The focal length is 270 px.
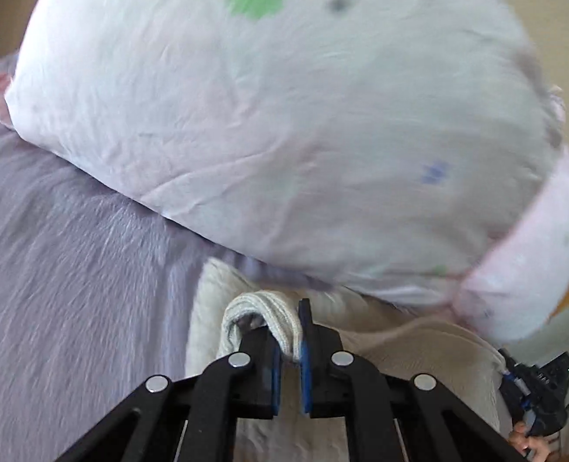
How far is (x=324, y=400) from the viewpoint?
0.062m

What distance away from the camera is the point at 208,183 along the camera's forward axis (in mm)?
146

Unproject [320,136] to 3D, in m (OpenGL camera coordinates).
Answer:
(0.018, 0.048, -0.129)

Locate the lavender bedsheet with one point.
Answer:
[52, 284]

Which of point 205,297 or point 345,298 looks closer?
point 205,297

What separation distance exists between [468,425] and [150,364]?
0.456 feet

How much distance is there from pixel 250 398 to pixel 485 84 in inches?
7.34

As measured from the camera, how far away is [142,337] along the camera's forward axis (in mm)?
120

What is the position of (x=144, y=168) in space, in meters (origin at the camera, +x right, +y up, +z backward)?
(-0.084, 0.038, -0.142)

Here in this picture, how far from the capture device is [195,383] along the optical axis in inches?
2.48

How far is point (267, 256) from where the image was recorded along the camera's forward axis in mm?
189

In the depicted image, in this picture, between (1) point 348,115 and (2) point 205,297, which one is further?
(2) point 205,297

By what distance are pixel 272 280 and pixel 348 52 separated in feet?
0.524

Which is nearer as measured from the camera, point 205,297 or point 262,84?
point 262,84

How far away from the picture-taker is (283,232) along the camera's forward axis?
0.171m

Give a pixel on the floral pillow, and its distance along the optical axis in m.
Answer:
(292, 123), 0.124 m

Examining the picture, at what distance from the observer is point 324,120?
0.406 feet

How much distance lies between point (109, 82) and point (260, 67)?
0.276 feet

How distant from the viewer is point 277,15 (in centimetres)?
9.3
